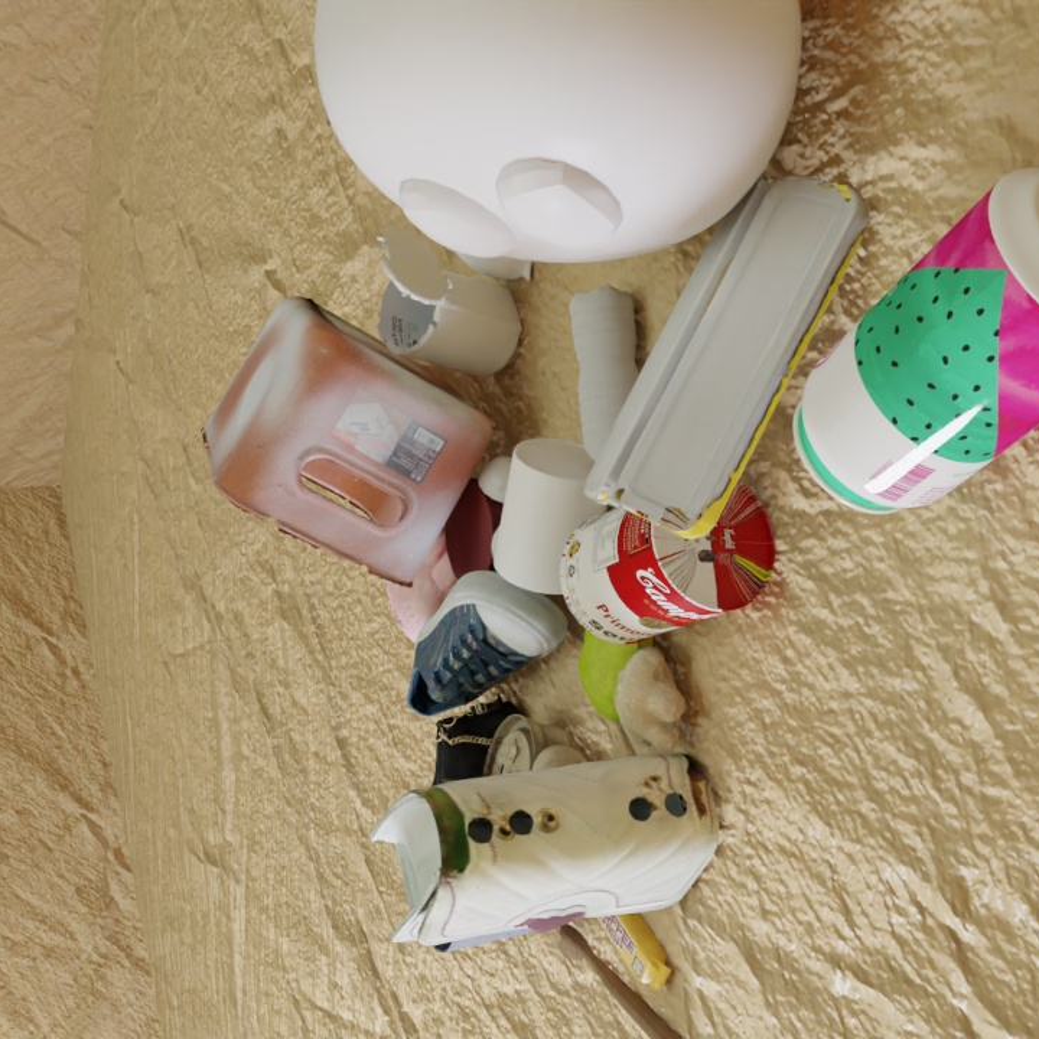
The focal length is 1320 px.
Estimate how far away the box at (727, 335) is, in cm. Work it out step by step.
Opposite edges: (816, 179), (642, 517)
Actual size ≈ 21.4 cm
Size in pixels = √((816 − 642)² + (517 − 179)²) = 380 px
Depth = focal length × actual size / size in pixels = 1320 × 21.4 / 380 = 74.3 cm
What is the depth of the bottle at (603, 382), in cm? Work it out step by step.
Opposite edges: (584, 292), (599, 455)
Actual size ≈ 11.2 cm
Size in pixels = √((599 − 584)² + (455 − 292)²) = 164 px
Depth = focal length × actual size / size in pixels = 1320 × 11.2 / 164 = 90.1 cm
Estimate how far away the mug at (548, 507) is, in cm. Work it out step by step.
Opposite edges: (565, 439), (532, 591)
Actual size ≈ 11.1 cm
Size in pixels = √((565 − 532)² + (591 − 439)²) = 156 px
Depth = focal length × actual size / size in pixels = 1320 × 11.1 / 156 = 93.9 cm
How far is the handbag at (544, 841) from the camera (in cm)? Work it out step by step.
Opposite edges: (401, 874), (716, 817)
Actual size ≈ 20.8 cm
Size in pixels = √((716 − 401)² + (874 − 817)²) = 320 px
Depth = focal length × actual size / size in pixels = 1320 × 20.8 / 320 = 85.8 cm
